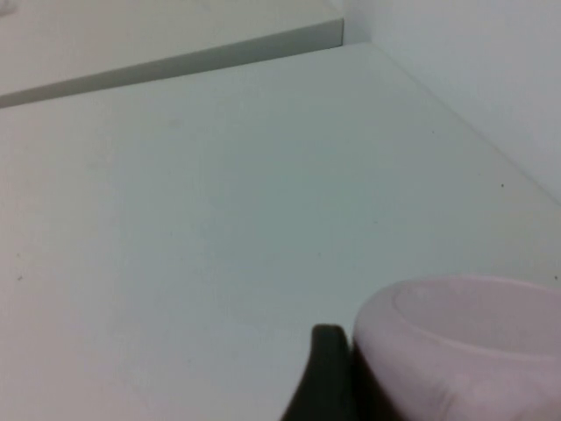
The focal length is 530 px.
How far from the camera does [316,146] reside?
45.5cm

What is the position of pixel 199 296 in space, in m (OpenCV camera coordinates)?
(-0.047, 0.052, 0.340)

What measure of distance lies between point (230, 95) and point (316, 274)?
0.794 ft

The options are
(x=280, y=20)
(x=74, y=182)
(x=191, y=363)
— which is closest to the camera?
(x=191, y=363)

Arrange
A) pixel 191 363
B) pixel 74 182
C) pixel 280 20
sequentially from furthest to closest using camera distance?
1. pixel 280 20
2. pixel 74 182
3. pixel 191 363

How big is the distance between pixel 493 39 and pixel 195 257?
275 millimetres

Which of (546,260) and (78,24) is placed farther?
(78,24)

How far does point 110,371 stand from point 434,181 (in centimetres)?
27.1

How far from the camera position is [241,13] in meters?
0.64

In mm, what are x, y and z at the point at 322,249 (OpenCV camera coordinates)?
(34, 23, 367)

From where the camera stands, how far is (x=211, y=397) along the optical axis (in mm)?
287

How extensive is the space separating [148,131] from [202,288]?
0.19 meters

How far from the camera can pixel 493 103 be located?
16.58 inches

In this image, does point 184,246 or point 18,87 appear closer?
point 184,246

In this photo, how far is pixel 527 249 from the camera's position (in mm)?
359

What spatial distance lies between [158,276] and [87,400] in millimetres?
91

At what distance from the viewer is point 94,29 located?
62.6cm

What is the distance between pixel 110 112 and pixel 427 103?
29.6cm

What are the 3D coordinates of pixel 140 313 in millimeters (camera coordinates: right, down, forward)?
(-83, 61, 331)

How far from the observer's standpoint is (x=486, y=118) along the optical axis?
1.428ft

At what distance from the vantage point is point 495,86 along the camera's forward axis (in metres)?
0.41

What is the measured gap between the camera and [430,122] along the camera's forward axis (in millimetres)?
471

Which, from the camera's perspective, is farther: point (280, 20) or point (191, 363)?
point (280, 20)
